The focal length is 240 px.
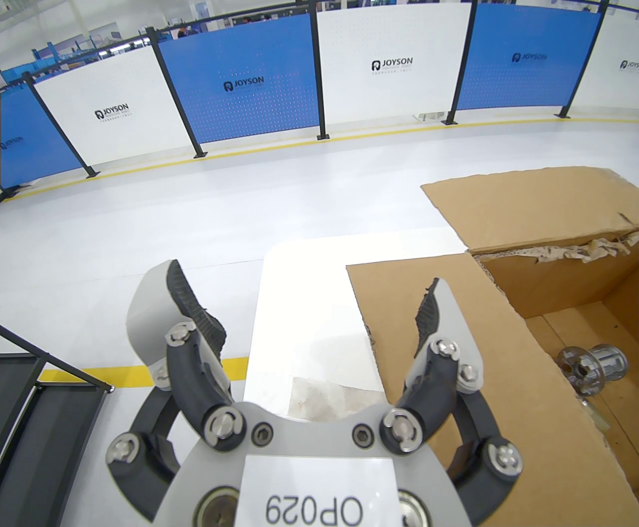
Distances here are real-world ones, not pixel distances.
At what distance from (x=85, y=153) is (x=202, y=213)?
2.128 meters

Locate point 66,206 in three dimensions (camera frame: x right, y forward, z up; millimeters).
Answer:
(-2371, 2180, 618)

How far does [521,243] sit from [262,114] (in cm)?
283.4

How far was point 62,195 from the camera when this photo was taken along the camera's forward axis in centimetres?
237.3

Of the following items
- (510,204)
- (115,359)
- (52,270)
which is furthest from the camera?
(52,270)

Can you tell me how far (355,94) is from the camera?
2377 millimetres

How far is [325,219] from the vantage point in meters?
1.630

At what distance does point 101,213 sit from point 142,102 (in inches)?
49.46

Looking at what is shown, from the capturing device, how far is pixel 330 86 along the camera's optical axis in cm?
231.6

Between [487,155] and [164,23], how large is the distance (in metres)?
3.248

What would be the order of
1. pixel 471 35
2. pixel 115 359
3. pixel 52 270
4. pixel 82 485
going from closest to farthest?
pixel 82 485, pixel 115 359, pixel 52 270, pixel 471 35

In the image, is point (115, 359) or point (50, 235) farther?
point (50, 235)

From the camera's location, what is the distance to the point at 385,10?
75.47 inches

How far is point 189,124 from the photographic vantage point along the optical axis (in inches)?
97.48

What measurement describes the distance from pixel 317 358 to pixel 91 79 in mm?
3422

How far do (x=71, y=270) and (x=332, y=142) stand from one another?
8.212 ft

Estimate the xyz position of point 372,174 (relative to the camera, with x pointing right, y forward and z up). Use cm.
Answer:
(52.7, 198.7, 79.2)

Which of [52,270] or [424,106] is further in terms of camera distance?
[424,106]

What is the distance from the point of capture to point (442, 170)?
76.54 inches

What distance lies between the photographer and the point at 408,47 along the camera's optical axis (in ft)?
6.924

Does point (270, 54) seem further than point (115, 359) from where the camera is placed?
Yes

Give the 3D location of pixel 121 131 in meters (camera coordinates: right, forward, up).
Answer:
(-2.051, 2.461, 1.508)

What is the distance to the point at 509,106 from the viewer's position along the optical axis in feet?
8.144
